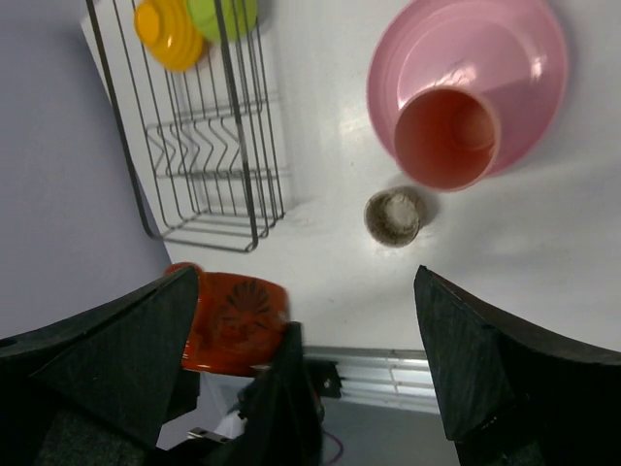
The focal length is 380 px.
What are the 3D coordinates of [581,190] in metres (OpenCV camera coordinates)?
(0.267, -0.041, 0.381)

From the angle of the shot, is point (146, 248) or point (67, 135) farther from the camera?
point (146, 248)

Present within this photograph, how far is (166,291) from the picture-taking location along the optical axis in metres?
0.121

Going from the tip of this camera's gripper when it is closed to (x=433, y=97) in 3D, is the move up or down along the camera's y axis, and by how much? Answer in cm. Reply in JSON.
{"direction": "up", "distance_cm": 13.6}

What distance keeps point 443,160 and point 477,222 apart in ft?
0.351

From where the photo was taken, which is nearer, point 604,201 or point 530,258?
point 604,201

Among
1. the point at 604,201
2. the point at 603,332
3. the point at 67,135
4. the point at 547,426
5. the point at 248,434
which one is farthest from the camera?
the point at 67,135

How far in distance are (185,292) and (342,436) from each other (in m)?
0.663

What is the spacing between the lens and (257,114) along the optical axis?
22.48 inches

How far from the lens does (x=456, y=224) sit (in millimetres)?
461

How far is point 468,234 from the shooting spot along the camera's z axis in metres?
0.457

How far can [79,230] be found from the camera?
72.6cm

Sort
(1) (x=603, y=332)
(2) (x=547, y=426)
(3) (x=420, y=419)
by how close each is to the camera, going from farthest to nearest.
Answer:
(3) (x=420, y=419)
(1) (x=603, y=332)
(2) (x=547, y=426)

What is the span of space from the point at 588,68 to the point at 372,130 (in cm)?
22.7

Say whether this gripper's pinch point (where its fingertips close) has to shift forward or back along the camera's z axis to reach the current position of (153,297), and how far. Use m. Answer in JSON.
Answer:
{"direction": "back", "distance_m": 0.038}

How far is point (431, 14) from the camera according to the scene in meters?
0.395

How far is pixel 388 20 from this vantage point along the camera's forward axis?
43.1cm

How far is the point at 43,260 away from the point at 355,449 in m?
0.654

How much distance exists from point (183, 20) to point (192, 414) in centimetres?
78.3

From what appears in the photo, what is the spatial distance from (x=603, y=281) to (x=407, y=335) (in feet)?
0.822

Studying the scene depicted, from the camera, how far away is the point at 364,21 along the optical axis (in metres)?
0.446

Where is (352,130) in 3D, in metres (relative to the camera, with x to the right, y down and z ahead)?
(0.046, -0.131, 0.498)

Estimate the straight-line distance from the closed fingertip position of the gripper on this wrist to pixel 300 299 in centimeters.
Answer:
50.6

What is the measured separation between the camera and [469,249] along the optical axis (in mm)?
462

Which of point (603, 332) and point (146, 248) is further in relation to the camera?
point (146, 248)

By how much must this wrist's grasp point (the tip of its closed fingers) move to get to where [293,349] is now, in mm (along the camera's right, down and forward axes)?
(-10, 55, 90)

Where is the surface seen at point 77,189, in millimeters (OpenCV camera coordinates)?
(-467, -80, 734)
